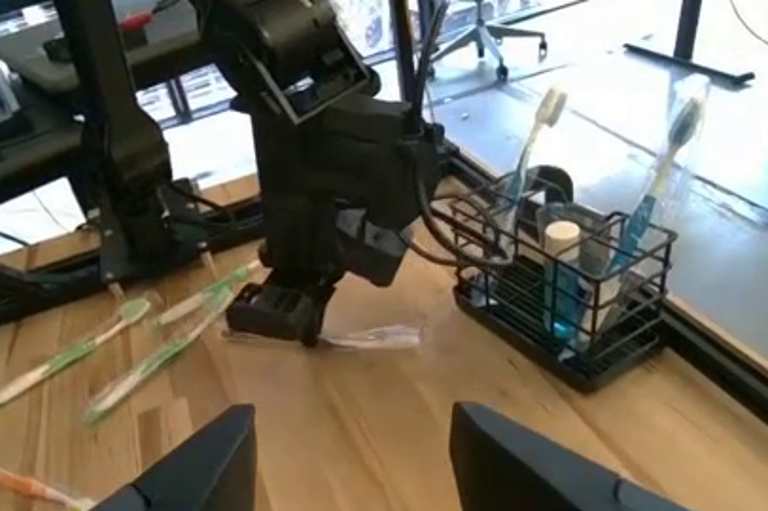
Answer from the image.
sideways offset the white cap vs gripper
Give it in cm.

right 17.2

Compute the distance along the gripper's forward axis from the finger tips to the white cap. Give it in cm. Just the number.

32.9

